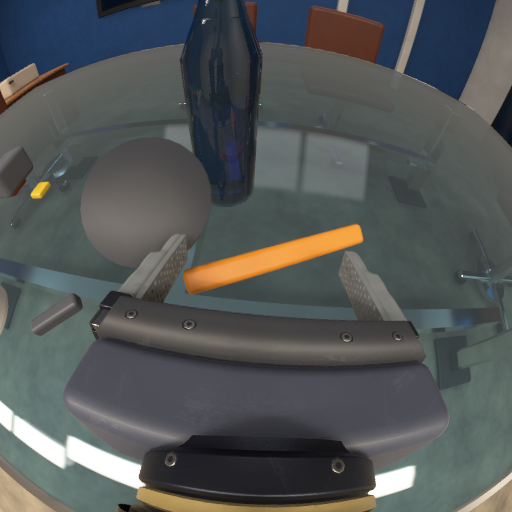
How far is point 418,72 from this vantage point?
2.74 meters

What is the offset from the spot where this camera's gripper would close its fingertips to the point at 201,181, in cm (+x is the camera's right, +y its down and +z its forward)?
(-5.0, -5.9, 1.5)

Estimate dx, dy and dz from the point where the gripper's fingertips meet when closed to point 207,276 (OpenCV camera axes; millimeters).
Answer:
(-40, 15, -4)

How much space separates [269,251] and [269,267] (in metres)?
0.01

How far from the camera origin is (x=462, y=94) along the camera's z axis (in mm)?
2696

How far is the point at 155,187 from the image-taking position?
0.536ft

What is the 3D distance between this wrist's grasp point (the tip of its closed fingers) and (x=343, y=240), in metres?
0.08

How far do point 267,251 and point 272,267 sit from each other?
1.2 cm

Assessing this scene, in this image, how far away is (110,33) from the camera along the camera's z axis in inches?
95.18

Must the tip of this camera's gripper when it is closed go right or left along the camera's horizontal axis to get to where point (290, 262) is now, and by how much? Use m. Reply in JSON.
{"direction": "right", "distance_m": 0.020}

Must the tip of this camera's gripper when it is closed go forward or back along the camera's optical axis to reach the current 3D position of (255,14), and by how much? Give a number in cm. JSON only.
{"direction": "forward", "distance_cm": 107.9}

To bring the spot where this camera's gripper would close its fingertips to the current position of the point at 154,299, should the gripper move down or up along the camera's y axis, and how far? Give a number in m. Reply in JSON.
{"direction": "down", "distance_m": 0.023}

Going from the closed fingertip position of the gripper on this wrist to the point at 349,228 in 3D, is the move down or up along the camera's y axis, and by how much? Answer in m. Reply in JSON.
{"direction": "up", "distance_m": 0.024}

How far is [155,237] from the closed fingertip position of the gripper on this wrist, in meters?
0.08

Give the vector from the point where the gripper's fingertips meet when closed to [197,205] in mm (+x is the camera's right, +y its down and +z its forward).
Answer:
(-52, -38, 12)

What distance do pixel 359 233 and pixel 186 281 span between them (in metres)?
0.15

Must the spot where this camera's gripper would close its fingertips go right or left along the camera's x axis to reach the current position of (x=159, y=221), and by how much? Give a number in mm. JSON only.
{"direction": "left", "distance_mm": 78}

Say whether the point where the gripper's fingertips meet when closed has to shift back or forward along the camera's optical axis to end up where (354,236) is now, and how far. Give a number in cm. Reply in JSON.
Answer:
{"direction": "forward", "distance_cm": 3.5}

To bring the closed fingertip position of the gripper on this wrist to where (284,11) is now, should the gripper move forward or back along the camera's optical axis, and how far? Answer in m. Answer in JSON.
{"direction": "forward", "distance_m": 2.173}

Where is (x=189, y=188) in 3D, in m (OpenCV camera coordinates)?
(-0.052, -0.052, 0.173)
